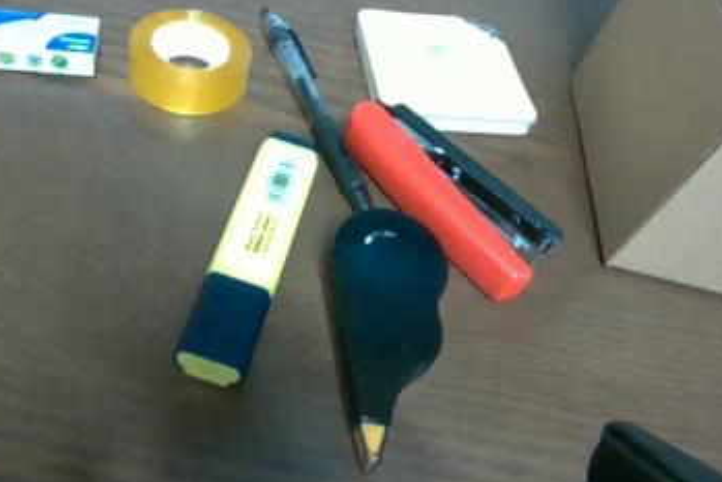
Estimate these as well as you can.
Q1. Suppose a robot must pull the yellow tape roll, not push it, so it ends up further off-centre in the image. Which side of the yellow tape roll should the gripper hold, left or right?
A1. left

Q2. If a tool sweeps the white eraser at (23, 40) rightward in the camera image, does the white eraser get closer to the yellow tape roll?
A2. yes

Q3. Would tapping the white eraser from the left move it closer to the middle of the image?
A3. yes

